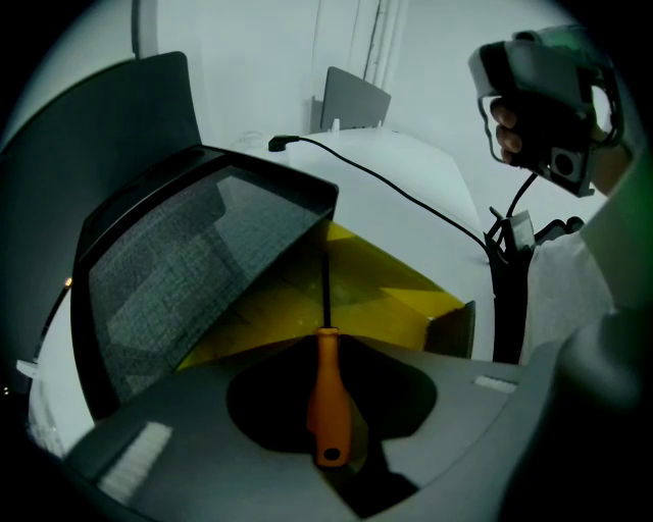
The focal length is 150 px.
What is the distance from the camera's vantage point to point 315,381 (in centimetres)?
9.2

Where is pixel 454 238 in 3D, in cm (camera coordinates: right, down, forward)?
(22.4, -3.7, 22.2)

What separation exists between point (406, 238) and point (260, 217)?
19.0cm

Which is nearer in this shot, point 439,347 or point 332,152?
point 439,347

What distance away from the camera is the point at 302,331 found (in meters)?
0.116

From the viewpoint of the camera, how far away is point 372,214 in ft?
0.734

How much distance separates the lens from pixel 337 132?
527 mm

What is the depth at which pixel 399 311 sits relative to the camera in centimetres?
13.5

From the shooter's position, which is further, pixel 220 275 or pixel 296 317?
pixel 296 317

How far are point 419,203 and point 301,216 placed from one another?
0.220 m

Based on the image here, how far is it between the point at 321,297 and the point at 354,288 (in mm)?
33

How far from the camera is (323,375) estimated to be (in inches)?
3.67

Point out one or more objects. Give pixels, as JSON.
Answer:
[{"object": "orange-handled screwdriver", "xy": [328, 399]}]

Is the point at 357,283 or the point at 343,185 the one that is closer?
the point at 357,283

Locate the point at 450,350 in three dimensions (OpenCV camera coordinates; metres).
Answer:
(0.091, 0.067, 0.084)

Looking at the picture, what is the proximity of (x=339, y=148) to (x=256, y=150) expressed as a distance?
245 millimetres

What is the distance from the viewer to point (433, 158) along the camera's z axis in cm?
55.4

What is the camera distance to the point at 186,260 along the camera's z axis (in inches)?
3.03
